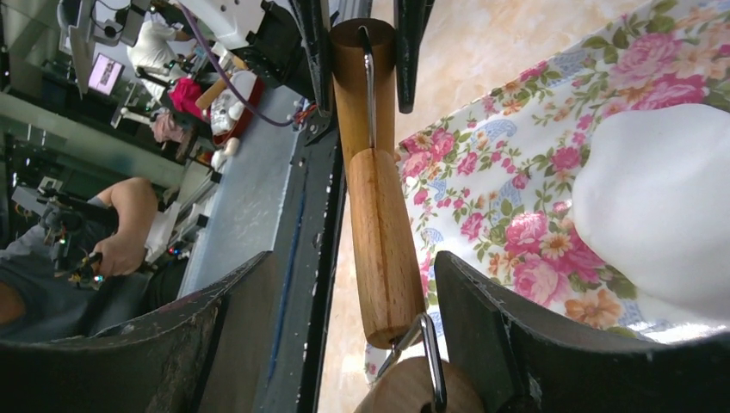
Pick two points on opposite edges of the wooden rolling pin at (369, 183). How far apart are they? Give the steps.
Actual size ≈ 2.3 cm
Opposite edges: (347, 186), (399, 180)
Size in the image = √((399 - 347)² + (186 - 180)²) = 52 px
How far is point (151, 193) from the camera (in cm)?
110.1
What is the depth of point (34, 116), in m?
4.053
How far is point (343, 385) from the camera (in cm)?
31.2
